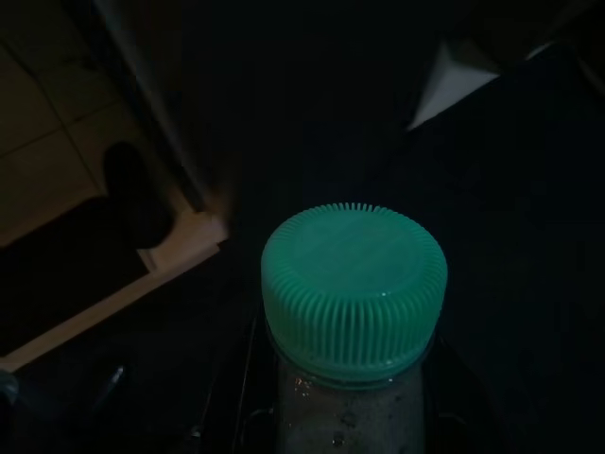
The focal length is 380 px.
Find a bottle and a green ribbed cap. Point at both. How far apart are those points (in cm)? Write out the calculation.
Bottle: at (349, 416), depth ≈ 6.7 cm
Green ribbed cap: at (352, 285), depth ≈ 6.3 cm
Difference across the image ≈ 2.4 cm
Depth difference = 6.7 − 6.3 = 0.4 cm
Total distance = √(difference across the image² + depth difference²) = √(2.4² + 0.4²) = 2.4 cm
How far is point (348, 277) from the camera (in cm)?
6.4
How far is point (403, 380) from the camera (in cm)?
6.7
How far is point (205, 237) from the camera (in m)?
0.562
